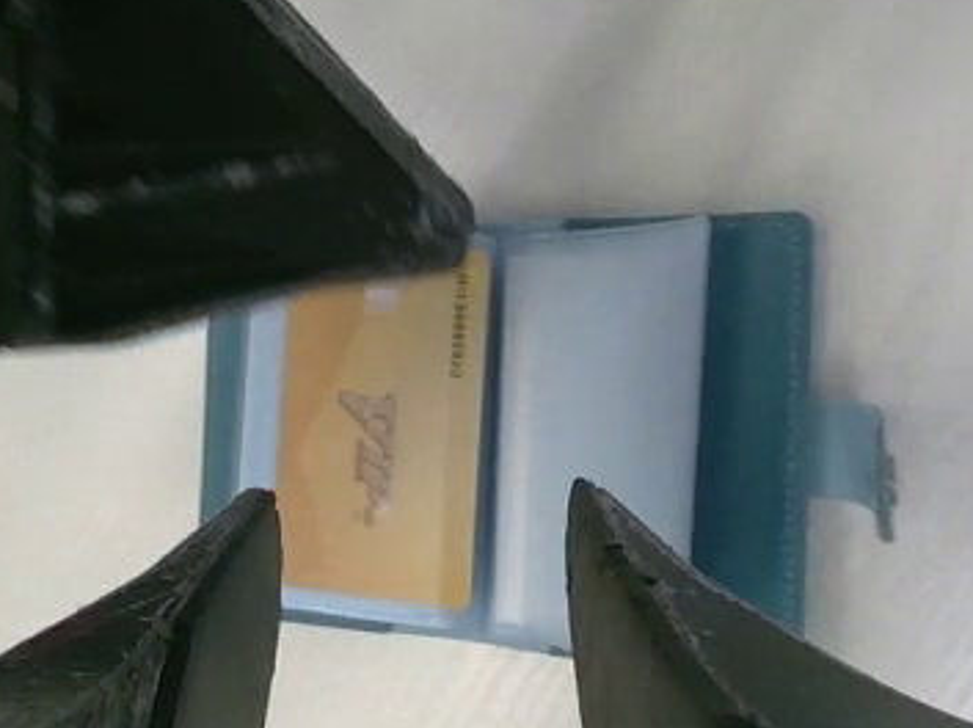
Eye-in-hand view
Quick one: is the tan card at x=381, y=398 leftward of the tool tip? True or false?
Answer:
true
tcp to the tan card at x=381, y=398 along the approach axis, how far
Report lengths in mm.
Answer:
~85 mm
